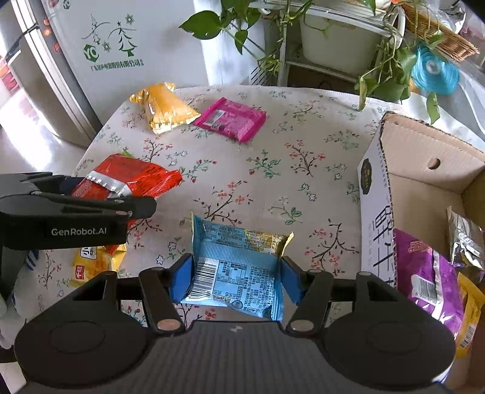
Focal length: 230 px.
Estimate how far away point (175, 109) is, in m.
0.285
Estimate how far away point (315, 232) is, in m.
0.210
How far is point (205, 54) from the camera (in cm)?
31.0
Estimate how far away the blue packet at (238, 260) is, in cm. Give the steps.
Real span: about 5.0 cm
Endpoints: (230, 307), (244, 228)
Span in pixels = sqrt((244 - 230)^2 + (307 - 228)^2) = 80 px
Depth = focal length * real span / span in pixels = 230 * 5.0 / 80 = 14.4 cm
